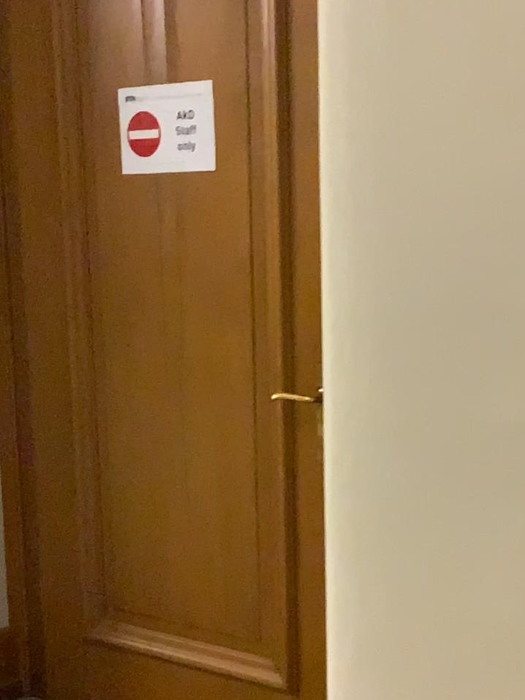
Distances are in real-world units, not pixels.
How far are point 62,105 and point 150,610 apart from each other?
4.45 ft

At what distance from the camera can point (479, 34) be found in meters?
1.80

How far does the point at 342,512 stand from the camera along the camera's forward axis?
204 centimetres

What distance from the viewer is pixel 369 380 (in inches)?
77.9

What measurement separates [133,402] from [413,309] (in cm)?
130

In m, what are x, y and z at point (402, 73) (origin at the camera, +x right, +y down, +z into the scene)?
(0.23, -0.44, 1.88)

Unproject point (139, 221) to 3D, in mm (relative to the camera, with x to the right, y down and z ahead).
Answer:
(-312, -326, 2971)

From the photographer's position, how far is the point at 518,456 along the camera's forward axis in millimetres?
1852

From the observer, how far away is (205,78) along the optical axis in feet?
9.20

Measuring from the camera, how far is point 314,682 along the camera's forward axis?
2.81 metres

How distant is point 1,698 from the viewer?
11.1ft

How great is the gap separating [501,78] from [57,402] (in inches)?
70.0

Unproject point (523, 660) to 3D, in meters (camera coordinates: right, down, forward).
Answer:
(0.43, 0.51, 1.89)

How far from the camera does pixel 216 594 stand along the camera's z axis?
2998mm

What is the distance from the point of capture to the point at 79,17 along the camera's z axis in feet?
9.83
